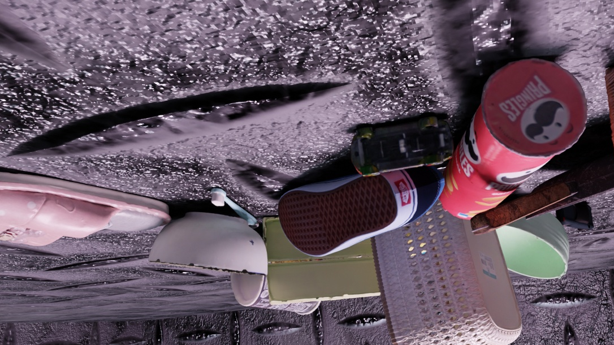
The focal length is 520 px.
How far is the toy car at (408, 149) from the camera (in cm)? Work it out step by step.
Opposite edges: (350, 153), (452, 136)
True span ≈ 9.1 cm
Apparent span = √((452 - 350)² + (153 - 136)²) = 103 px
Depth = focal length · true span / apparent span = 520 · 9.1 / 103 = 45.9 cm
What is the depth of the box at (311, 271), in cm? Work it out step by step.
Opposite edges: (268, 260), (373, 260)
True span ≈ 15.5 cm
Apparent span = 373 - 268 = 105 px
Depth = focal length · true span / apparent span = 520 · 15.5 / 105 = 76.8 cm
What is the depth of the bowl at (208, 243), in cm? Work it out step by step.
Opposite edges: (153, 243), (267, 253)
True span ≈ 15.2 cm
Apparent span = √((267 - 153)² + (253 - 243)²) = 114 px
Depth = focal length · true span / apparent span = 520 · 15.2 / 114 = 69.3 cm
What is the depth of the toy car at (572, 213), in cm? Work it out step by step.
Opposite edges: (556, 215), (592, 216)
True span ≈ 5.9 cm
Apparent span = √((592 - 556)² + (216 - 215)²) = 36 px
Depth = focal length · true span / apparent span = 520 · 5.9 / 36 = 85.2 cm
